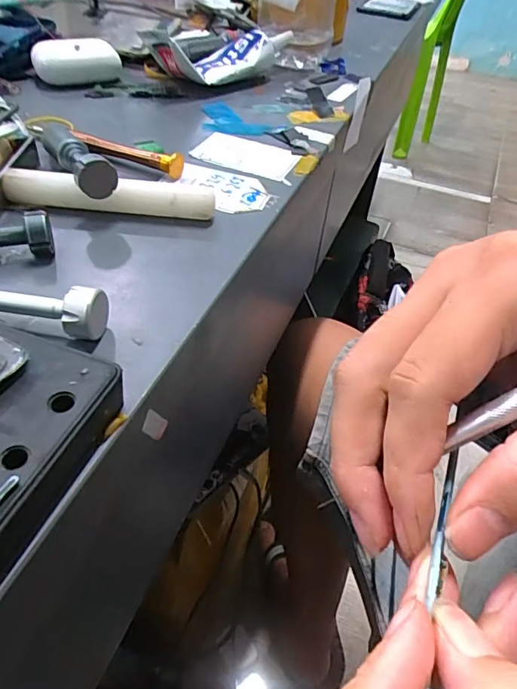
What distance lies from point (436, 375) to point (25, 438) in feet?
0.387

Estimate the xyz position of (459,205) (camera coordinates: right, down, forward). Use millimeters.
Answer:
(733, -507, 1822)

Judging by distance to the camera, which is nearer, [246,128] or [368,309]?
[246,128]

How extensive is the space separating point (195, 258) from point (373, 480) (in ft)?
0.400

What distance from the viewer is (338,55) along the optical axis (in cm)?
45.9

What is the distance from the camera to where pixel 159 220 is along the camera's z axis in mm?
243

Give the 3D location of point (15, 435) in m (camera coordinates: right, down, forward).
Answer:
(-0.065, 0.024, 0.134)

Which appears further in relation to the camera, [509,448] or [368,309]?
[368,309]

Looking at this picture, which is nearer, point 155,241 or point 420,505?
point 420,505

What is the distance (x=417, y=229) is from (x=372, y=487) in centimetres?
162.5

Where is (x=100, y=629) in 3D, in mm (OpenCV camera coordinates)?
(-156, 281, 493)

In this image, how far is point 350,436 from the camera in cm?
16.7

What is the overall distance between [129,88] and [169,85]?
3.0 cm

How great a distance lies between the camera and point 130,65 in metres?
0.389

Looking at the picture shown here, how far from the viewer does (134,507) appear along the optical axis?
0.516m

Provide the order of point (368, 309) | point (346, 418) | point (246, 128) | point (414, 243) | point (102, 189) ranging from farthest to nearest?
1. point (414, 243)
2. point (368, 309)
3. point (246, 128)
4. point (102, 189)
5. point (346, 418)

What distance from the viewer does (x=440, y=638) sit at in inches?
5.10

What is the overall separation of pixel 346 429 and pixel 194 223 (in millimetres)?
131

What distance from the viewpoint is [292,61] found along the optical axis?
1.412ft

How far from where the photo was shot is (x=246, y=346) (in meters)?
0.534

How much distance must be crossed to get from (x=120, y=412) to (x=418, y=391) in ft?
0.308

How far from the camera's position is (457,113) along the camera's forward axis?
2466 mm

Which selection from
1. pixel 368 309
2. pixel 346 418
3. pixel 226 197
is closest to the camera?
pixel 346 418
